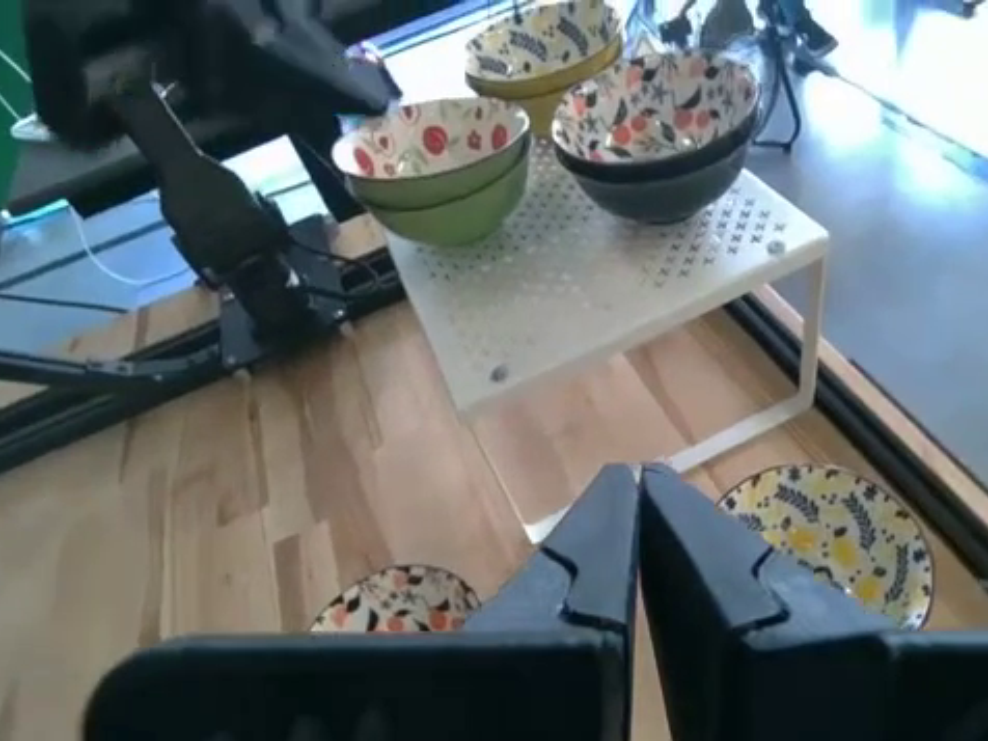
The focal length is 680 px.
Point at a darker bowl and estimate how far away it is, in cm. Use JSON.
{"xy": [659, 200], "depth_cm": 36.9}
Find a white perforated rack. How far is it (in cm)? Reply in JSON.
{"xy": [538, 299], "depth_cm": 39.4}
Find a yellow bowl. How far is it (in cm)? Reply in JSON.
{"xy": [544, 50], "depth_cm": 52.2}
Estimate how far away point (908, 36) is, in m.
2.503
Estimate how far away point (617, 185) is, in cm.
36.0
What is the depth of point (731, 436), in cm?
48.6
